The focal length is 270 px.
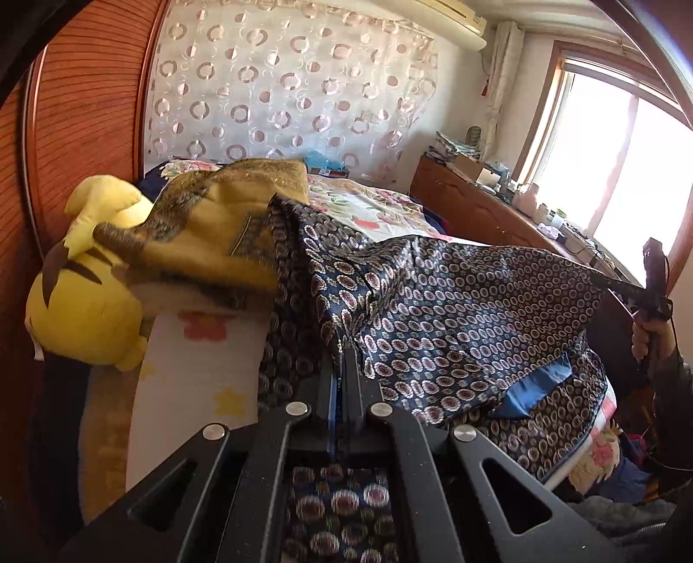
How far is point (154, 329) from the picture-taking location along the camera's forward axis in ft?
0.613

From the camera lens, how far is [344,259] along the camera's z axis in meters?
0.193

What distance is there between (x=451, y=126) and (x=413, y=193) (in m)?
0.771

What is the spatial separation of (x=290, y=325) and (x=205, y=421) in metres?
0.089

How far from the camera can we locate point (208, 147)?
1.611 m

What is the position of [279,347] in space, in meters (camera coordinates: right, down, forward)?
(-0.038, 0.036, 0.164)

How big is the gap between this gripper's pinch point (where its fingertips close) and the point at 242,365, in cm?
9.7

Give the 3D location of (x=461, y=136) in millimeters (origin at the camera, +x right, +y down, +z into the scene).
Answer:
(1131, -1442, 2004)

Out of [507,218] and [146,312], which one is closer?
[146,312]

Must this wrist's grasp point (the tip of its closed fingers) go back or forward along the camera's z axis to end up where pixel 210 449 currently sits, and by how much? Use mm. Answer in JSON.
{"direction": "back", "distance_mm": 76}

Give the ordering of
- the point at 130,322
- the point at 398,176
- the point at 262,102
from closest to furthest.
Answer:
the point at 130,322, the point at 262,102, the point at 398,176

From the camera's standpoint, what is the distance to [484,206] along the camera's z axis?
1526mm

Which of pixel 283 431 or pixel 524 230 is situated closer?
pixel 283 431

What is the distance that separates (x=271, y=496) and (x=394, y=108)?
231.7cm

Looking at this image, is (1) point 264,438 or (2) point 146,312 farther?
(2) point 146,312

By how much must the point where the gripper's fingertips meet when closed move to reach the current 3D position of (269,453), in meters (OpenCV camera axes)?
(-0.017, 0.006, -0.074)

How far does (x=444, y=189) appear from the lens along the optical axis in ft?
6.137

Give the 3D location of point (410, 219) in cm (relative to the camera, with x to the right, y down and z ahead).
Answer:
(36.1, -36.8, 130.2)

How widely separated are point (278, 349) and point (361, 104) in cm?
213.8

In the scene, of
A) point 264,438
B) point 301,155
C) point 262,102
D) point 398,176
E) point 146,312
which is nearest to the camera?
point 264,438

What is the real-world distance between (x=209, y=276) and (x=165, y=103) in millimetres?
2075

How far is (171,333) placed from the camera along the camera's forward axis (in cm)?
19.0

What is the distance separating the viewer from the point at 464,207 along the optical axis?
1.698 m

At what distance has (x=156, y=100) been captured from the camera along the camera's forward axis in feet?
3.950

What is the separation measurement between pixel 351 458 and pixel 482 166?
2.049m

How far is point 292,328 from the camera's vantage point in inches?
6.48

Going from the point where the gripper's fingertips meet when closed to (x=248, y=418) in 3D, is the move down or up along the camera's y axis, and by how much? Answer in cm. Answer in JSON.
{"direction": "down", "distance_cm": 5.1}
